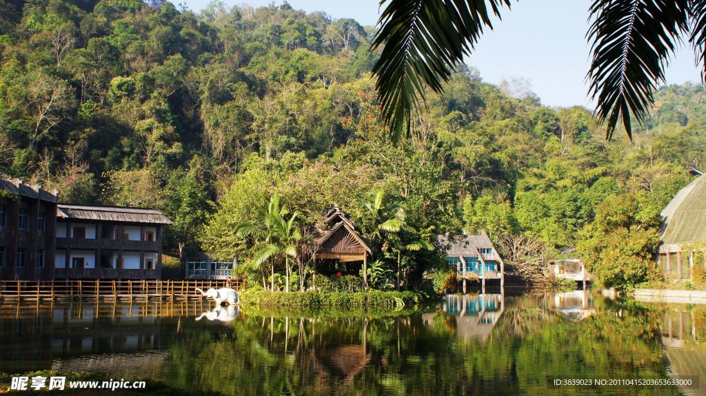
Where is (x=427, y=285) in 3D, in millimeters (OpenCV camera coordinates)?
(4564, 5371, 38750)

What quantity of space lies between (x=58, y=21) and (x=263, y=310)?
55667 millimetres

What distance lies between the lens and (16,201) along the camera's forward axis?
108 feet

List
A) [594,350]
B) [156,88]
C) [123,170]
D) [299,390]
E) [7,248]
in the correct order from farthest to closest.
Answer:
[156,88]
[123,170]
[7,248]
[594,350]
[299,390]

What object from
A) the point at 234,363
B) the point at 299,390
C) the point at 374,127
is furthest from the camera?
the point at 374,127

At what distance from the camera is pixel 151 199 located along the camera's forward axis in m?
51.9

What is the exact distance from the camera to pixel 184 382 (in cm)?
1126

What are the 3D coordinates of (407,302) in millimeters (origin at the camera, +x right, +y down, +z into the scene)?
(2745, 5231, 31516)

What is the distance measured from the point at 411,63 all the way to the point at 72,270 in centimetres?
4289

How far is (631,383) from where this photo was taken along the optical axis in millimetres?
11828

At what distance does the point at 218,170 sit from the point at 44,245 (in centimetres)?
2722

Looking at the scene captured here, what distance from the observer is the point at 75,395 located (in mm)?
7988

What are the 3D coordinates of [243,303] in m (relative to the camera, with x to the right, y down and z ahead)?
(-5.60, 5.42, 32.25)

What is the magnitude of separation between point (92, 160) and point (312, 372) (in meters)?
50.9

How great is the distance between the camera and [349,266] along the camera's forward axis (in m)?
34.8

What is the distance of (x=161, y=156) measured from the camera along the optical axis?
5912 centimetres

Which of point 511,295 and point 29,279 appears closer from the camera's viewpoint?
point 29,279

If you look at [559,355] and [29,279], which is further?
[29,279]

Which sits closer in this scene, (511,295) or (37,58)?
(511,295)

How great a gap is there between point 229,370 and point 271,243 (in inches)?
759

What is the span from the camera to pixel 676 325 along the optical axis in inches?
844

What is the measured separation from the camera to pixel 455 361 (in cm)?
1426

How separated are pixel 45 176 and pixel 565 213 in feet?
161
